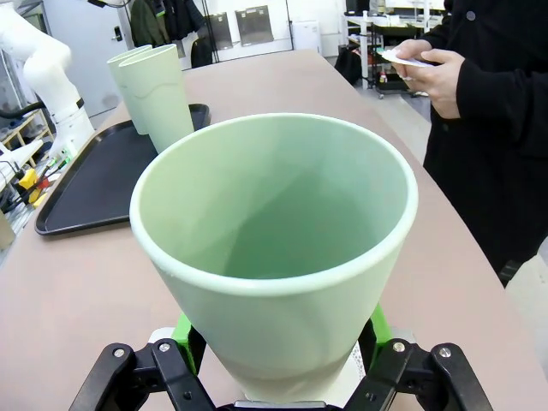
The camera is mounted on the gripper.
**Question:** How far is pixel 469,353 from me, looking through this camera?
**Answer:** 17.9 cm

**Question:** What's the range from the camera to pixel 247,46?
**Answer:** 371.8 cm

**Question:** Please compute the straight-line distance between pixel 114,271 and pixel 276,249.
**Answer:** 22.9 cm

**Question:** Find the distance between pixel 250,46 and pixel 337,120.
**Answer:** 425.2 cm

